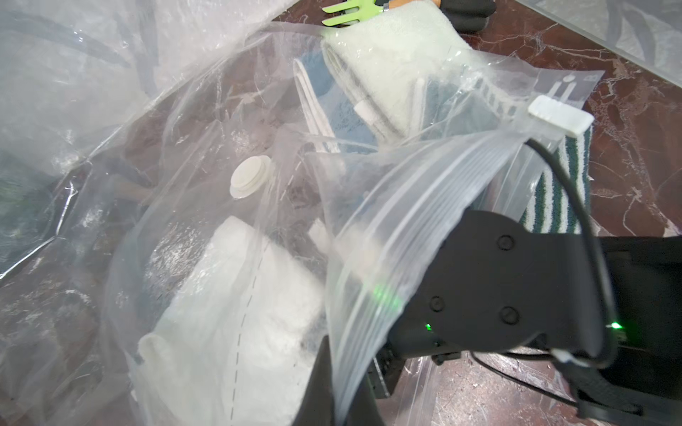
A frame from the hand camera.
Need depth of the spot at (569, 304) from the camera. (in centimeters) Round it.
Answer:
9 centimeters
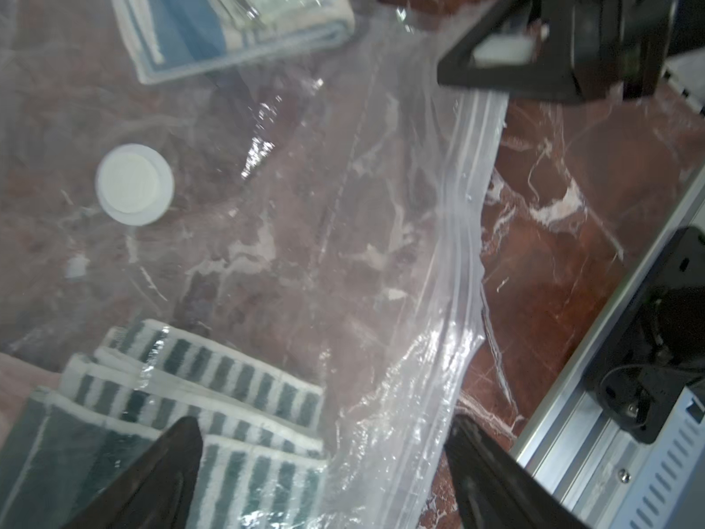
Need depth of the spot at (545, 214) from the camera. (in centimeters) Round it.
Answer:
30 centimeters
